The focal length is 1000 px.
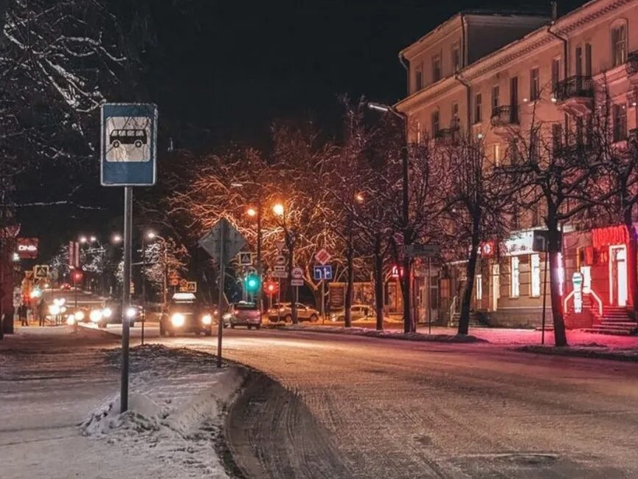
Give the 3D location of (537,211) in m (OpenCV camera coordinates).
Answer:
(7.90, -1.01, 35.82)

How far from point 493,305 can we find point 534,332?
9426 mm

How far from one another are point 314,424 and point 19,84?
686cm

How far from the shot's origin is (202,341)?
126 ft

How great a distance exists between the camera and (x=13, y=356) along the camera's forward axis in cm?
2867

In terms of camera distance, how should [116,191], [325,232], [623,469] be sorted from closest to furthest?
[623,469]
[116,191]
[325,232]

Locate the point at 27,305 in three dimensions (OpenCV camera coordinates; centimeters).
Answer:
(-2302, 518, 8027)

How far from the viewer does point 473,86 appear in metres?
53.9

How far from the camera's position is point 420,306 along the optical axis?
61.6 m

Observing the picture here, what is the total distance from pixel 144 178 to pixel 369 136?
41.6 m

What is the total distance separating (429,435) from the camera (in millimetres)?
11956

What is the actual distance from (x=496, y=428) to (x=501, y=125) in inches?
1490

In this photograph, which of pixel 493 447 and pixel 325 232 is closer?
pixel 493 447

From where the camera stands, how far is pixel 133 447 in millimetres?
10372

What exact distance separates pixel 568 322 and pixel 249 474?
115 feet

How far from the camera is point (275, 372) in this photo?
21630 millimetres

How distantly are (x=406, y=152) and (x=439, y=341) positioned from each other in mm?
8069

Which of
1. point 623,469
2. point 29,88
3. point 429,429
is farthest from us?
point 29,88

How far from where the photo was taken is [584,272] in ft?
146

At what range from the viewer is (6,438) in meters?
11.3

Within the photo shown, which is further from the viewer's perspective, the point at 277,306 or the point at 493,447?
the point at 277,306

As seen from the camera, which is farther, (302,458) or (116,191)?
(116,191)

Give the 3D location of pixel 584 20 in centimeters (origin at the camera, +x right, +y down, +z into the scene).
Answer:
(1157, -955, 4285)
